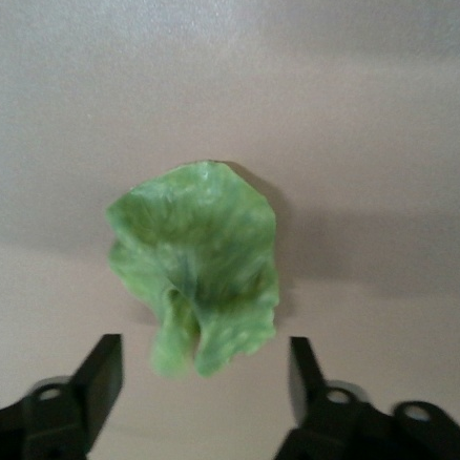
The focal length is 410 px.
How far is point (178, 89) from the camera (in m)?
0.177
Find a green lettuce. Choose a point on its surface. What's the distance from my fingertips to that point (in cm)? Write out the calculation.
Where the fingertips would meet: pixel (205, 366), depth ≈ 16.4 cm
Green lettuce: pixel (191, 254), depth ≈ 19.1 cm
Forward = object depth - fingertip depth = 19.1 - 16.4 = 2.7 cm
Right of the fingertips ≈ -0.8 cm
Down from the fingertips ≈ -4.3 cm
Total distance = √(forward² + right² + down²) = √(2.7² + (-0.8)² + (-4.3)²) = 5.1 cm
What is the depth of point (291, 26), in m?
0.158
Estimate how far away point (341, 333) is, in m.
0.222
